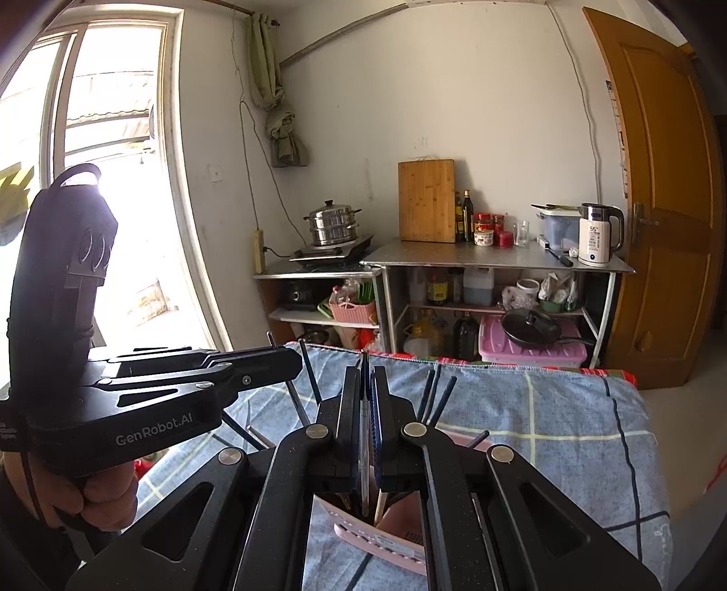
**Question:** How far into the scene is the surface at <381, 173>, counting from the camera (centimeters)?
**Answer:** 144.9cm.

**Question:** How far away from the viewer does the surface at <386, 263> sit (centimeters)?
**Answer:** 116.2cm.

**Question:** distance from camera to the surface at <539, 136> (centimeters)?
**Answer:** 100.8cm.

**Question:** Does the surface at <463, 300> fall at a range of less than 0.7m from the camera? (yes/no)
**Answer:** No.

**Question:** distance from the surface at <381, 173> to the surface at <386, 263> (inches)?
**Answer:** 24.9in.

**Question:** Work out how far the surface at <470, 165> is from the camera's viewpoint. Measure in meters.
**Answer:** 1.236m.

